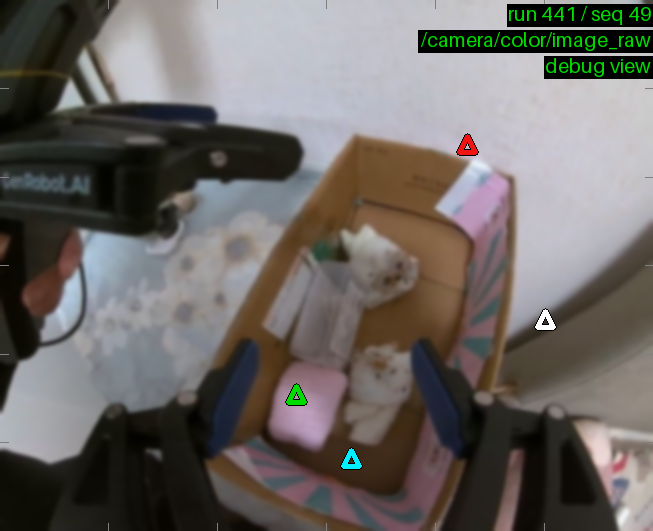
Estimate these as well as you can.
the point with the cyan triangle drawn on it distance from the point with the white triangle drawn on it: 420 millimeters.
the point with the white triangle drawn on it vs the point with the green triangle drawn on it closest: The point with the green triangle drawn on it.
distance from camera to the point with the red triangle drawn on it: 231 millimeters.
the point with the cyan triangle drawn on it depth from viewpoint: 202 millimeters.
